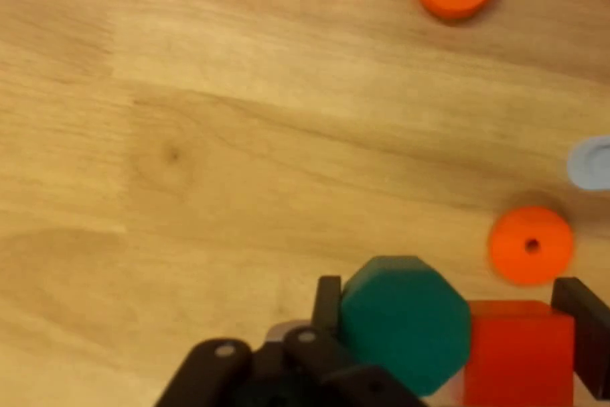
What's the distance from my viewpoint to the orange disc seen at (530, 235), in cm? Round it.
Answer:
Roughly 22 cm.
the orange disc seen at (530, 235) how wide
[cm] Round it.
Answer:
roughly 4 cm
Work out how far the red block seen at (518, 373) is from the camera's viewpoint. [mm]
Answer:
Approximately 141 mm.
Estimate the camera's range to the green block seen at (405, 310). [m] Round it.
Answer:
The depth is 0.14 m.
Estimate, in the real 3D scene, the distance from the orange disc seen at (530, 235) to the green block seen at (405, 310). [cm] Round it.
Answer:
Roughly 11 cm in a straight line.
